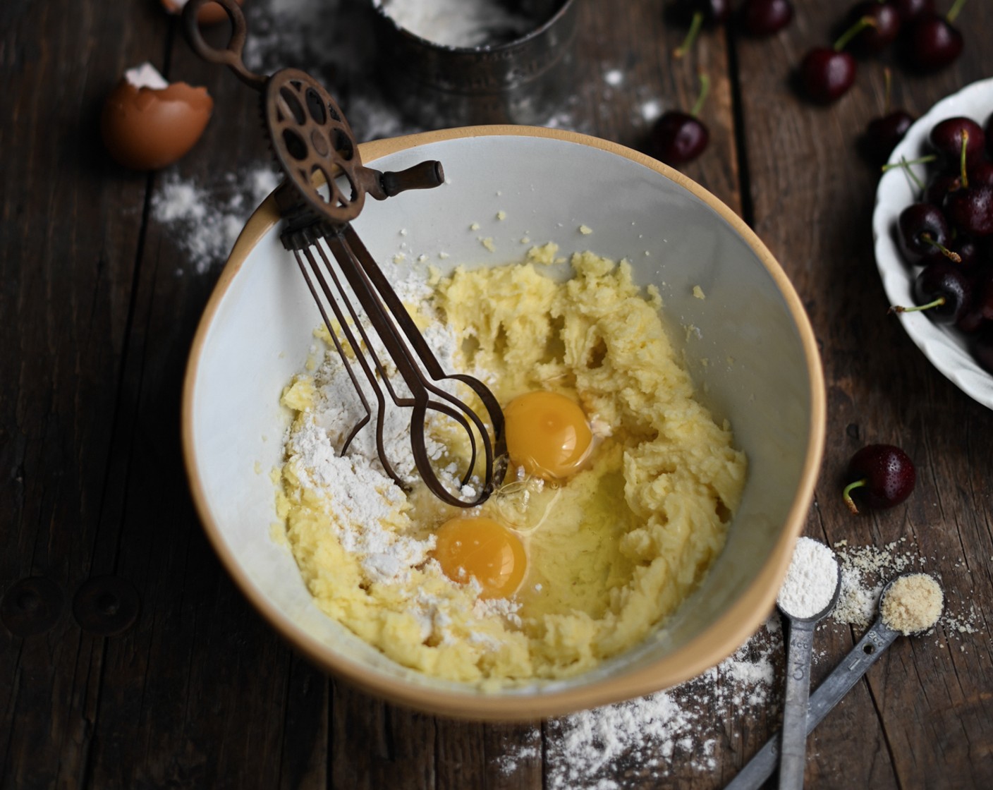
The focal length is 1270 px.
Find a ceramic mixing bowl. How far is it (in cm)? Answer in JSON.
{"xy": [535, 206], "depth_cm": 51.7}
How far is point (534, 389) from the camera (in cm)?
54.0
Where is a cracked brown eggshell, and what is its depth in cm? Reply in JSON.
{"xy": [153, 122], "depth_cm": 56.1}
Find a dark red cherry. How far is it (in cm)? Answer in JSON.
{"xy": [681, 131], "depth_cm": 58.3}
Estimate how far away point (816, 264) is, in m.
0.57
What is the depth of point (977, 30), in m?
0.62
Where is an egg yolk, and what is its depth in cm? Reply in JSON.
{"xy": [482, 554], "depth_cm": 49.6}
